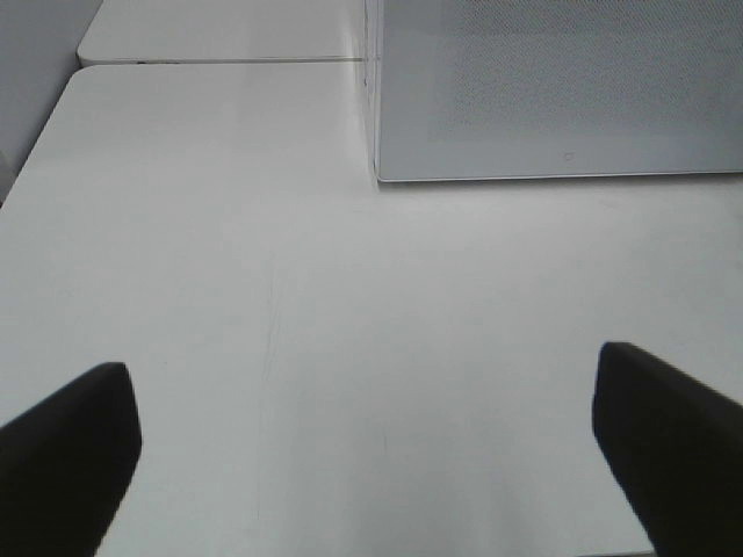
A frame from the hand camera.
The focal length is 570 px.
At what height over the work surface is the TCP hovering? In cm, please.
about 26.2 centimetres
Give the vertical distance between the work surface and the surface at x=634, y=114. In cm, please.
about 7.7 centimetres
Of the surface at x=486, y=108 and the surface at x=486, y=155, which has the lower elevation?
the surface at x=486, y=155
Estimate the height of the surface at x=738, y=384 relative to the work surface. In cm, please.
about 0.0 centimetres
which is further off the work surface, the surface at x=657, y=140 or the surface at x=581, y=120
the surface at x=581, y=120
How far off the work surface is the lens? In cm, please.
about 37.3 centimetres
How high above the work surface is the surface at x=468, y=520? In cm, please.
about 0.0 centimetres
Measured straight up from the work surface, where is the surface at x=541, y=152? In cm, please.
about 3.9 centimetres
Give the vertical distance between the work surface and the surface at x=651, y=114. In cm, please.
about 7.7 centimetres
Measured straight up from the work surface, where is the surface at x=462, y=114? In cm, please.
about 8.5 centimetres
